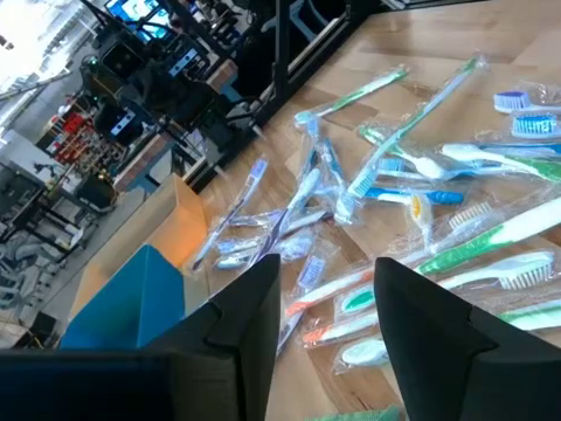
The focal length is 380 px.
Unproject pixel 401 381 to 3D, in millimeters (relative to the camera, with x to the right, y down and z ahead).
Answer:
(28, 40, 87)

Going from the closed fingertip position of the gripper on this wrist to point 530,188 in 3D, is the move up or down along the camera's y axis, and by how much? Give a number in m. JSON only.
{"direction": "up", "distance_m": 0.035}

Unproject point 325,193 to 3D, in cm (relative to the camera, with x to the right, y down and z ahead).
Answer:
(5.0, -1.8, 41.4)

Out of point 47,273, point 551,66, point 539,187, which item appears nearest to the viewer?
point 539,187

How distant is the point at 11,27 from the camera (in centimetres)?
401.7

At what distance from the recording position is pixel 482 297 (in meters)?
0.219

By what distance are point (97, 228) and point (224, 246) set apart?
491.8 cm

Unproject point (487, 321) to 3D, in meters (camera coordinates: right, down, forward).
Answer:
(0.038, 0.020, 0.066)

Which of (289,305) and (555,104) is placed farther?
(289,305)

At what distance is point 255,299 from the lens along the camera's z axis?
0.077 meters

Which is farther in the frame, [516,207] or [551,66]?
[551,66]

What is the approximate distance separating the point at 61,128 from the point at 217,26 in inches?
114.92

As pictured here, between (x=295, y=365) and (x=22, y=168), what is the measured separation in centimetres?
508.5

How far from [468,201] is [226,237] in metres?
0.355

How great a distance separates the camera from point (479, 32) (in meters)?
0.417

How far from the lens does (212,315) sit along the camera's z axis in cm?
7.1

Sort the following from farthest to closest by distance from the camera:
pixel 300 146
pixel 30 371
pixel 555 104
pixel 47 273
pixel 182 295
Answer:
pixel 47 273
pixel 300 146
pixel 182 295
pixel 555 104
pixel 30 371

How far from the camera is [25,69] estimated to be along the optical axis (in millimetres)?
4160

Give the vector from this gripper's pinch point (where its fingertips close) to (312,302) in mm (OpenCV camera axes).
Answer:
(13, 59, 217)

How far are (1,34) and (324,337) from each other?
5.095m

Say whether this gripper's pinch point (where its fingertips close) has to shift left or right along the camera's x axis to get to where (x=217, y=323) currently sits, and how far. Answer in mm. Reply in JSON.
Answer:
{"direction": "left", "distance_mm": 26}

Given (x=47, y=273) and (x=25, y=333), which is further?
(x=47, y=273)

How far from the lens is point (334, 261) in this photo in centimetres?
34.8

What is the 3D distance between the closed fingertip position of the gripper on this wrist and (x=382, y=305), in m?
0.017

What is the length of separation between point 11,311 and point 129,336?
4.774 metres

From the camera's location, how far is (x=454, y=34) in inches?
17.86

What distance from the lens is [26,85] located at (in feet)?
13.811
